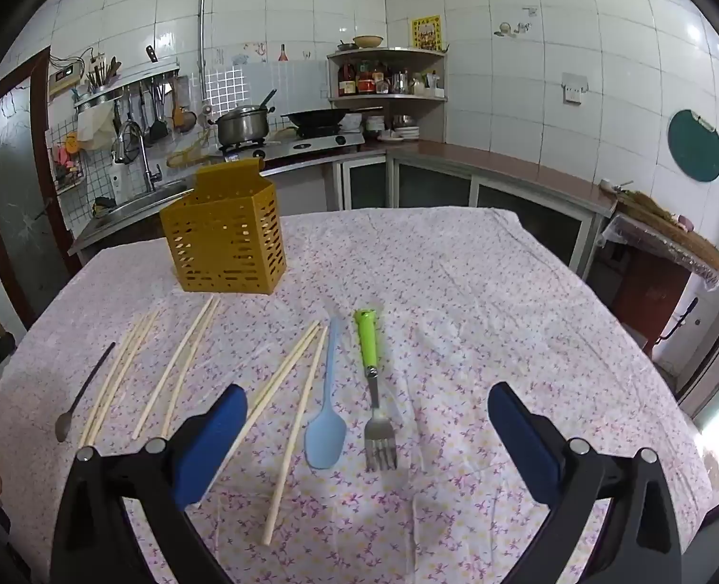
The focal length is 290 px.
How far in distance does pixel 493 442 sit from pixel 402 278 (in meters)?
0.25

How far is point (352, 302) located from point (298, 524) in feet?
0.82

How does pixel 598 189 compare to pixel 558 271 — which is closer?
pixel 558 271

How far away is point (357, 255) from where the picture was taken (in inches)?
17.57

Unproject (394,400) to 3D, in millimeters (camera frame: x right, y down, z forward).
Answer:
(30, 92, 235)

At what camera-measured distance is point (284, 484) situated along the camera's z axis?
17.6cm

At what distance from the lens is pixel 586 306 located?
31.3cm

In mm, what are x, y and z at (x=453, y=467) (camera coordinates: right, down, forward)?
(69, 129, 178)

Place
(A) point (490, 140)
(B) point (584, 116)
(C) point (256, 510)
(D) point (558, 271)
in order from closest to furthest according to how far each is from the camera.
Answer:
1. (C) point (256, 510)
2. (D) point (558, 271)
3. (B) point (584, 116)
4. (A) point (490, 140)

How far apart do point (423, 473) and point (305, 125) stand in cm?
153.8

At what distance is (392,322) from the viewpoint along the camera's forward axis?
0.32 meters

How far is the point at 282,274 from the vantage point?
413 millimetres

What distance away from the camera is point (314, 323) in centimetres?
32.3

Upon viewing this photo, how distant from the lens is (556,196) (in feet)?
2.68

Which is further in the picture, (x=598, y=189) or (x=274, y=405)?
(x=598, y=189)

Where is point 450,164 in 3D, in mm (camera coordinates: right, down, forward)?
(394, -559, 1141)

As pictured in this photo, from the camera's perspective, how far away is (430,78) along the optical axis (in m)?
1.45

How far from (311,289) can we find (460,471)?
0.917 ft

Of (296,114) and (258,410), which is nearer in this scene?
(258,410)

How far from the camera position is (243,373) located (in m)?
0.27

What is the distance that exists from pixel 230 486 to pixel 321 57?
6.921 feet

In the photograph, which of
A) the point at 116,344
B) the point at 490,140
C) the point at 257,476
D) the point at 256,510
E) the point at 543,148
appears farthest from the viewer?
the point at 490,140

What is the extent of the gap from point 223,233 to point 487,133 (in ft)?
5.61
